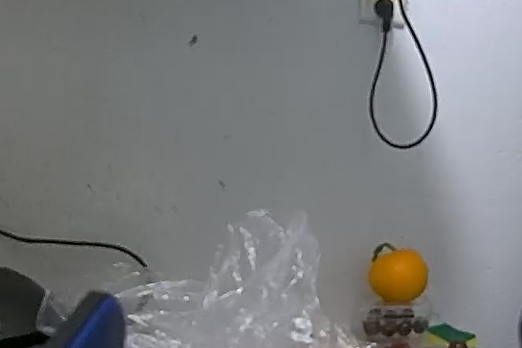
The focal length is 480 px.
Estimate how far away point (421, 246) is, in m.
0.880
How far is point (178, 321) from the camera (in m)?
0.592
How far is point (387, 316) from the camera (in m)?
0.750
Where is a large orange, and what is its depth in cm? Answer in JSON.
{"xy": [397, 271], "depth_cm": 73.2}
